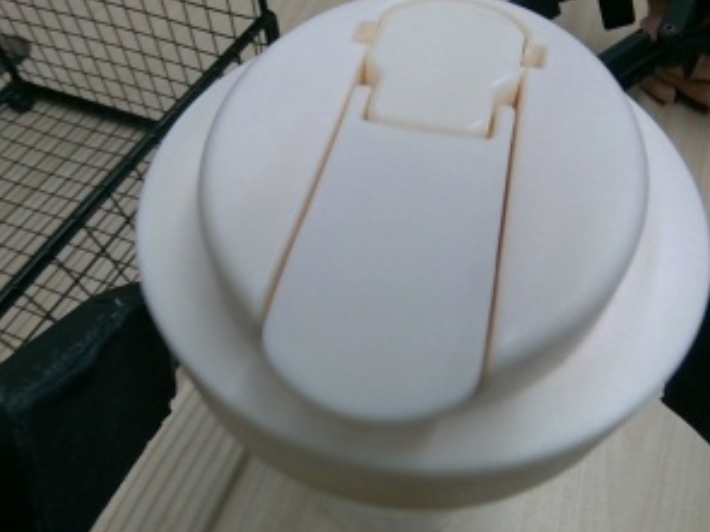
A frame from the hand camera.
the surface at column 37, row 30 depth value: 39.4cm
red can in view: no
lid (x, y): column 422, row 215
